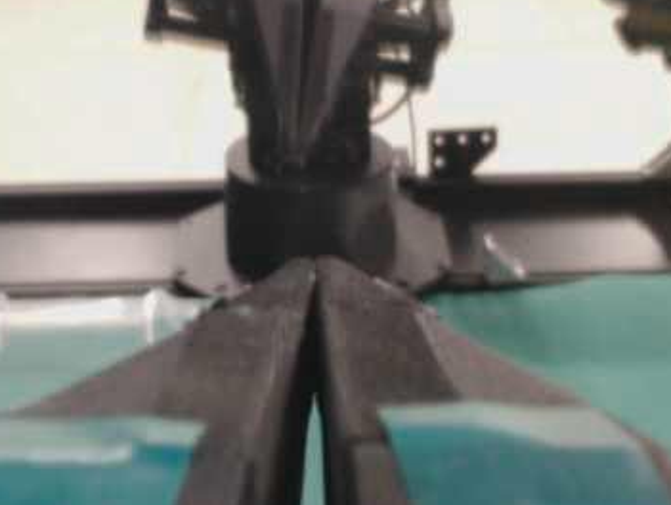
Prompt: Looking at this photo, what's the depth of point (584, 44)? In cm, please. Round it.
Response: 295 cm, roughly.

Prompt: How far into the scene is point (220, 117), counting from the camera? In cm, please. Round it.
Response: The depth is 264 cm.

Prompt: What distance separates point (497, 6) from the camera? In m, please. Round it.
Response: Close to 3.21 m.

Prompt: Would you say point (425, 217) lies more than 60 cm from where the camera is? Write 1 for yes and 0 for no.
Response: 1

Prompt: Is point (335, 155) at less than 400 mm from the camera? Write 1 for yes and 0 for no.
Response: 0

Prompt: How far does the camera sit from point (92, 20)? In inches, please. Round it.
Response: 126 in or so.

